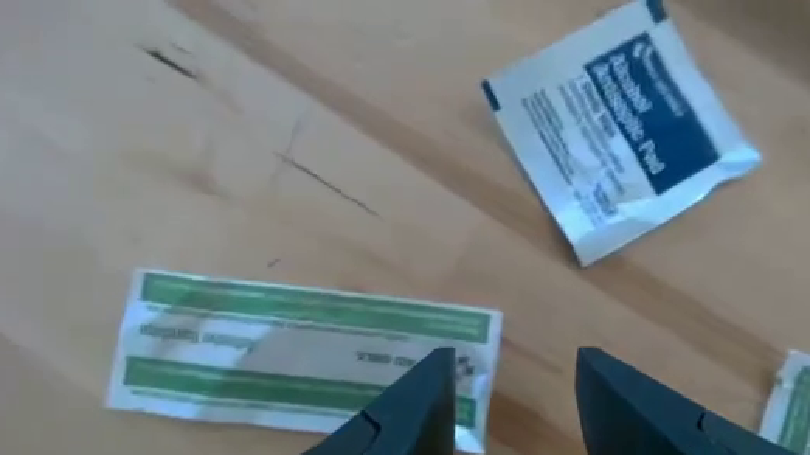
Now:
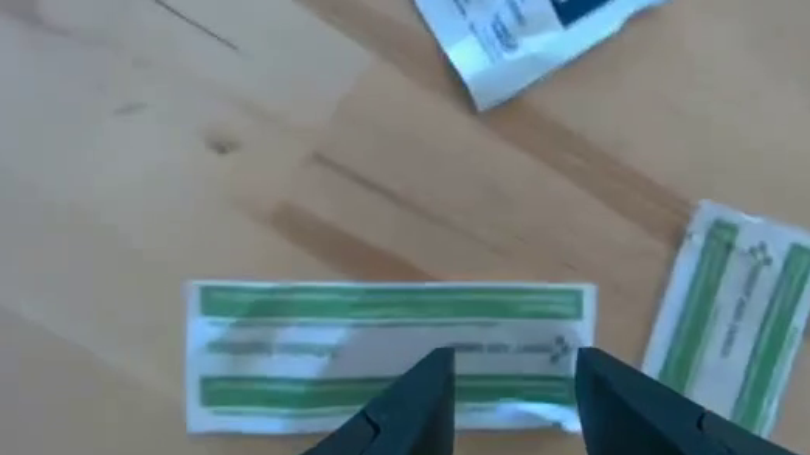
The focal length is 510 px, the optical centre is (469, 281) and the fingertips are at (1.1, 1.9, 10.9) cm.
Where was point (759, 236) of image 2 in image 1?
out of view
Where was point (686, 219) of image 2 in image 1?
[776, 367]
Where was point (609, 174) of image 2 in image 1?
[702, 325]
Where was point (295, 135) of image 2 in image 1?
[416, 283]
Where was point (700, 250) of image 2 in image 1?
[790, 395]
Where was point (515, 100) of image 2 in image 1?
[615, 257]
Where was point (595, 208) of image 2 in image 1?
[689, 356]
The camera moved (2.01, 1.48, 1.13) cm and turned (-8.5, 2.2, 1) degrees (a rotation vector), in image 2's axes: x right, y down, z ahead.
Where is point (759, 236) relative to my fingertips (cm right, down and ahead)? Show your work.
Match in image 1: out of view, so can't triangulate
Depth ≈ 11.5 cm
Right of the camera = (x - centre x) × depth / focal length = (759 - 469) × 11.5 / 510 = 6.5 cm
Down from the camera = (y - centre y) × depth / focal length = (236 - 281) × 11.5 / 510 = -1.0 cm
Offset = (right, down, depth) - fingertips = (6.5, -1.0, 11.5) - (1.1, 1.9, 10.9) = (5.4, -2.9, 0.6) cm
Is that point where the fingertips would close? no
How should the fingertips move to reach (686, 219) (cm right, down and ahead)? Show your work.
Match in image 1: (776, 367)
Lens distortion: small
With the camera's turn undone = (776, 367) rotated by (8.5, -2.2, -1) degrees = (747, 285)
Shift in y = 285 - 219 = 66 px
Pixels from centre = 285 - 281 = 4 px
Depth = (focal length × move down - pixels from centre × move ahead) / shift = (510 × 1.48 - 4 × 1.13) / 66 = (754.8 - 4.52) / 66 = 750.28 / 66 = 11.4 cm
Right of the camera = (x - centre x) × depth / focal length = (686 - 469) × 11.4 / 510 = 4.9 cm
Down from the camera = (y - centre y) × depth / focal length = (219 - 281) × 11.4 / 510 = -1.4 cm
Offset = (right, down, depth) - fingertips = (4.9, -1.4, 11.4) - (1.1, 1.9, 10.9) = (3.8, -3.3, 0.5) cm
Is that point where the fingertips would close? no
